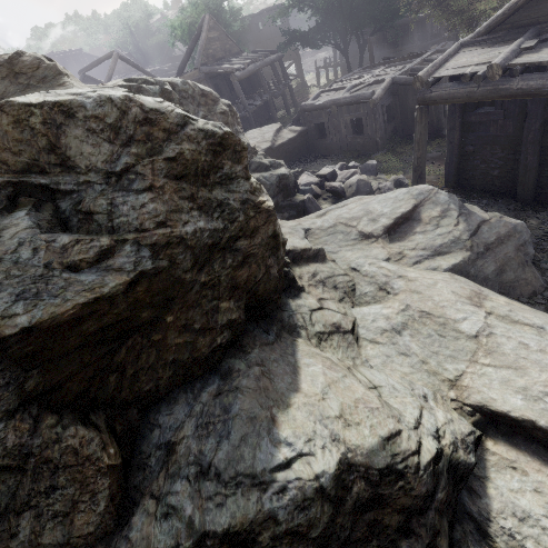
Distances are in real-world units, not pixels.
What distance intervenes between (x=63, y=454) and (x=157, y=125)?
341cm

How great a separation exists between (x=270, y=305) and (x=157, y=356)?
2367 mm

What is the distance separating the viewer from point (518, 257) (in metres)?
8.97

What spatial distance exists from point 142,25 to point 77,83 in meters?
66.9

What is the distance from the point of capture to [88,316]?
3.22 meters

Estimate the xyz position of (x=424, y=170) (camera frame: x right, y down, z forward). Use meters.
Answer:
(5.23, -3.62, 12.12)

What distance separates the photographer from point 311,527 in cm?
347

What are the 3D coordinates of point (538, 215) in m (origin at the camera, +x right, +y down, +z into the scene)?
(8.30, -1.88, 11.00)

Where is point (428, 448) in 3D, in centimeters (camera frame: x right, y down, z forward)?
(175, 196, 415)

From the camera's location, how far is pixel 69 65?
5832 centimetres

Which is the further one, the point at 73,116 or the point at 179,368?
the point at 179,368

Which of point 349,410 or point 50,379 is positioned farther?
point 349,410

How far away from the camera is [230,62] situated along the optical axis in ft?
81.0

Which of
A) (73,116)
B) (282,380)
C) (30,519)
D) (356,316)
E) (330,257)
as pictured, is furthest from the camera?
(330,257)

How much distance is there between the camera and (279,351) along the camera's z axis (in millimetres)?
5163

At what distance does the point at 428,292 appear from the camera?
22.7 feet

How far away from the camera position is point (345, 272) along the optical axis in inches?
323

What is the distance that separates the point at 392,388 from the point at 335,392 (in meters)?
1.18

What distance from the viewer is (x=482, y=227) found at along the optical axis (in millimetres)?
9188

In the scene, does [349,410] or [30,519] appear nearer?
[30,519]

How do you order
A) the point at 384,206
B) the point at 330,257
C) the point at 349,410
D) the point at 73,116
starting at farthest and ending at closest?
the point at 384,206
the point at 330,257
the point at 349,410
the point at 73,116

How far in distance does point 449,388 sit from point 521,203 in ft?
30.6

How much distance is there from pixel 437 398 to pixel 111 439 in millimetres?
4215
